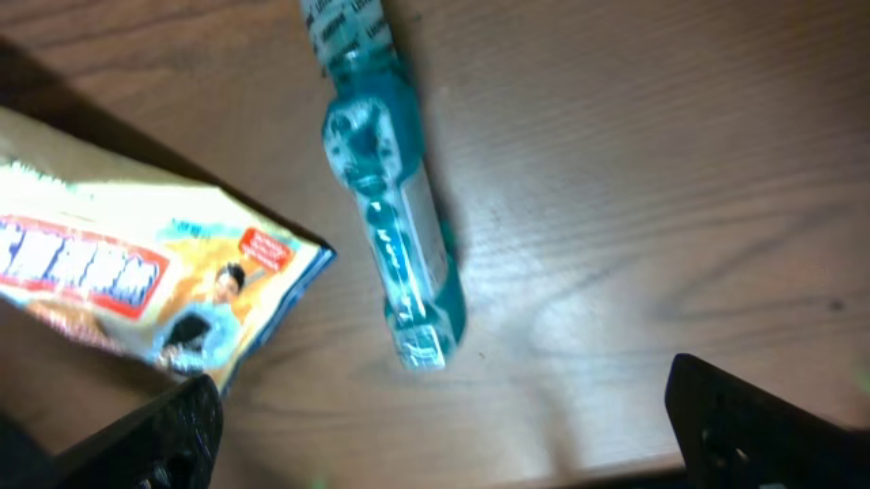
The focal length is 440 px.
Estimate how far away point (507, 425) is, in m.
0.33
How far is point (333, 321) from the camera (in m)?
0.29
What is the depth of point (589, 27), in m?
0.21
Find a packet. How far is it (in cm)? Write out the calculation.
Pixel: (146, 264)
Opposite edges: (106, 349), (170, 173)
Span in pixels = sqrt((170 - 106)**2 + (349 - 173)**2) = 187 px
Real span ~ 10.6 cm
Depth = focal length * real span / span in pixels = 440 * 10.6 / 187 = 24.9 cm
